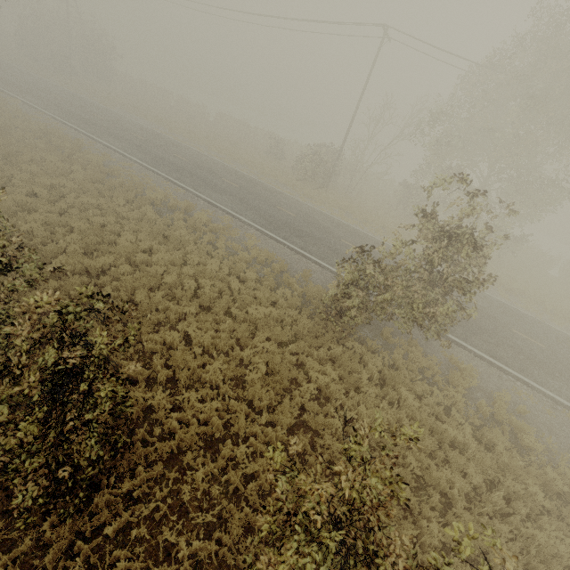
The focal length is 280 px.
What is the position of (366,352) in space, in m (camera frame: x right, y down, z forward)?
(2.98, 2.46, 10.43)

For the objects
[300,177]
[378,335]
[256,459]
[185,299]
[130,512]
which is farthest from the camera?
[300,177]

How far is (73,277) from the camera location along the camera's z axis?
9.68 meters

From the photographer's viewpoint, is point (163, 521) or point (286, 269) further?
point (286, 269)

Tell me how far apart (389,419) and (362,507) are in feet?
18.2

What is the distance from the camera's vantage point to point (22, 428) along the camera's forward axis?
370 centimetres

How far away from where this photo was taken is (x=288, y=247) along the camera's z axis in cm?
1533

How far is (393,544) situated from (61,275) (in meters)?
11.3

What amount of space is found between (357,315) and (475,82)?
21.1 m

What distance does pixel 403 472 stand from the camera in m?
6.99

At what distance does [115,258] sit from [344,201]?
1824 cm

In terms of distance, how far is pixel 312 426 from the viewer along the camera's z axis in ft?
24.9

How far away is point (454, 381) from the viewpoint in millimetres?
10102

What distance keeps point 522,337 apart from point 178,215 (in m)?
18.0

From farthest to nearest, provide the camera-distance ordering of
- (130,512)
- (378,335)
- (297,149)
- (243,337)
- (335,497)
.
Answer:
(297,149) → (378,335) → (243,337) → (130,512) → (335,497)

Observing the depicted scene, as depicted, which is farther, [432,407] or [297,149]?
[297,149]

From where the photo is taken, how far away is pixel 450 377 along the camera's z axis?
10492 mm

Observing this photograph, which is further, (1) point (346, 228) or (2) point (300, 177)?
(2) point (300, 177)

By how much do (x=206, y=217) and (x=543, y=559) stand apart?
1571cm

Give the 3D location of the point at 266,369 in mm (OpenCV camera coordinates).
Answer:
(-567, 2614, 8852)
